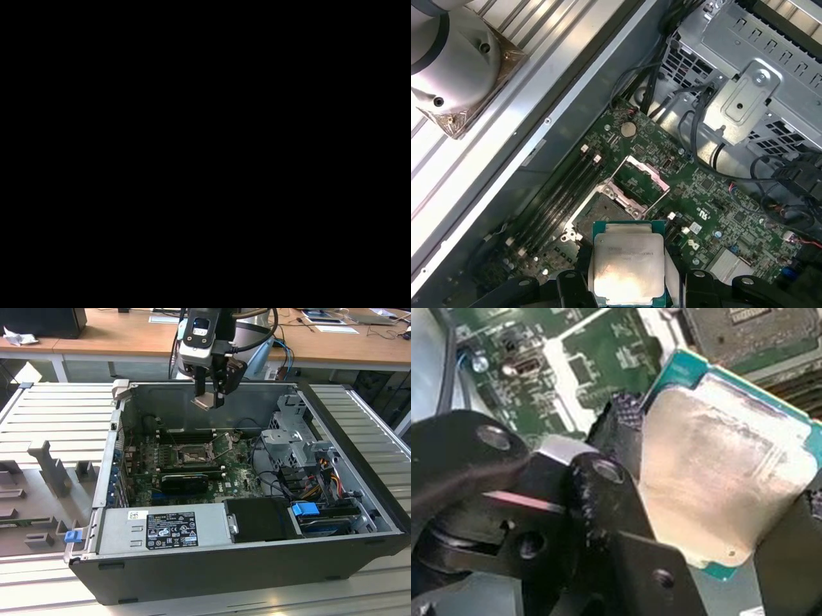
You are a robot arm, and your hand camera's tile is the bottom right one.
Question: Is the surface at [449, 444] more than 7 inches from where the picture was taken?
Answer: no

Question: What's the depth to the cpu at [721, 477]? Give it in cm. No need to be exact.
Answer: The depth is 14 centimetres.

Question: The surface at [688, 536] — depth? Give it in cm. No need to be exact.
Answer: Maybe 15 centimetres.

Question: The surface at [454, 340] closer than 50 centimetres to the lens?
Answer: yes

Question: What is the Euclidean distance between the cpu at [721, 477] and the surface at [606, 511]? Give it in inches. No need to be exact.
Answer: Somewhere around 2 inches.

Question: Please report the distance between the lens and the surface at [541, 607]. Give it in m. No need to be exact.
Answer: That's 0.11 metres.

